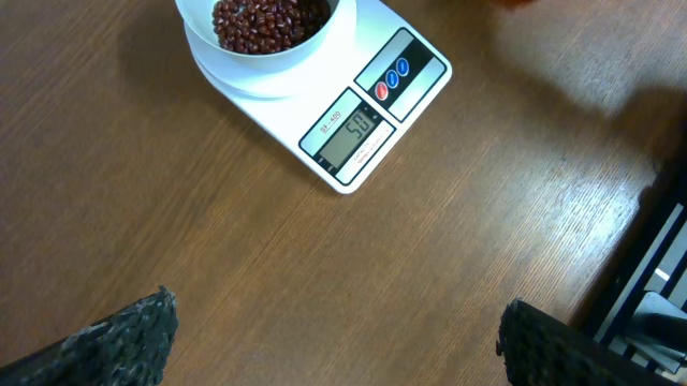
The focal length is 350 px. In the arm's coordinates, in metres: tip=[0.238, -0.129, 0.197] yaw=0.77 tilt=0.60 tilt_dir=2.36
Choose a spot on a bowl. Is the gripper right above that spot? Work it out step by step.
Bowl: pixel (263, 60)
Where the gripper would land: (344, 266)
Offset right in the picture ≈ -0.058 m
Offset up in the picture ≈ 0.144 m
Picture right, in the arm's axes = (cos(yaw), sin(yaw)) = (cos(0.77), sin(0.77)) = (0.718, 0.696)
Picture up, in the arm's axes = (-sin(yaw), cos(yaw)) = (-0.696, 0.718)
Move = offset right * picture right + offset up * picture up = -0.058 * (0.718, 0.696) + 0.144 * (-0.696, 0.718) = (-0.142, 0.063) m
Target = tip + move = (0.238, -0.129) + (-0.142, 0.063) = (0.096, -0.066) m
Distance to move = sqrt((-0.142)^2 + 0.063^2) = 0.155 m
Lined up (within 0.02 m)? 0.155 >= 0.02, so no
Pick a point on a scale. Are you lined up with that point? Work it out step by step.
Scale: pixel (337, 106)
Where the gripper would land: (344, 266)
Offset right in the picture ≈ -0.008 m
Offset up in the picture ≈ 0.134 m
Picture right, in the arm's axes = (cos(yaw), sin(yaw)) = (cos(0.77), sin(0.77)) = (0.718, 0.696)
Picture up, in the arm's axes = (-sin(yaw), cos(yaw)) = (-0.696, 0.718)
Move = offset right * picture right + offset up * picture up = -0.008 * (0.718, 0.696) + 0.134 * (-0.696, 0.718) = (-0.099, 0.091) m
Target = tip + move = (0.238, -0.129) + (-0.099, 0.091) = (0.139, -0.038) m
Distance to move = sqrt((-0.099)^2 + 0.091^2) = 0.134 m
Lined up (within 0.02 m)? 0.134 >= 0.02, so no
